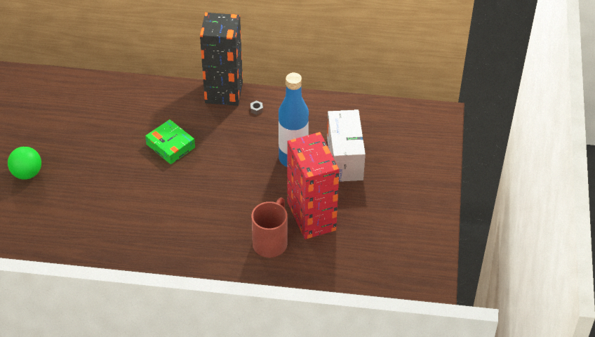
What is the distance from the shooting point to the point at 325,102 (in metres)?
2.571

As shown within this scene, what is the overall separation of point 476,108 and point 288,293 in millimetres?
2160

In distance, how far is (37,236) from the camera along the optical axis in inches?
91.67

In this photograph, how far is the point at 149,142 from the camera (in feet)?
8.103

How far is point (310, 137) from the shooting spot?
225.3 centimetres

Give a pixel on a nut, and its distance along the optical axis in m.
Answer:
(256,110), 2.536 m

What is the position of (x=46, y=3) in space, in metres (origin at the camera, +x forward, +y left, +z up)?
(2.909, 0.615, 0.403)

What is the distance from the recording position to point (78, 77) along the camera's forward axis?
102.99 inches

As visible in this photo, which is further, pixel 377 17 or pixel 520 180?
pixel 377 17

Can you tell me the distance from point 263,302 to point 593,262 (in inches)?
74.08

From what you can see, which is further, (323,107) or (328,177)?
(323,107)

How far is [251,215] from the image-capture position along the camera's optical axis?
236.5 cm

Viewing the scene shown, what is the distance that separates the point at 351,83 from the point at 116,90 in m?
0.669

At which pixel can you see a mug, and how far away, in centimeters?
[269,228], 223.4 centimeters

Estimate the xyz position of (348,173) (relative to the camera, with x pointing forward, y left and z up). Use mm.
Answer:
(2406, -103, -9)

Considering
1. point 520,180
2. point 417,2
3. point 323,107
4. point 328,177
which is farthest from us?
point 417,2

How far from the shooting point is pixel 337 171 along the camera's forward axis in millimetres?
2206

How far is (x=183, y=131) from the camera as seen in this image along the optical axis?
2.474 m

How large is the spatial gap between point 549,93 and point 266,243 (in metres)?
0.606
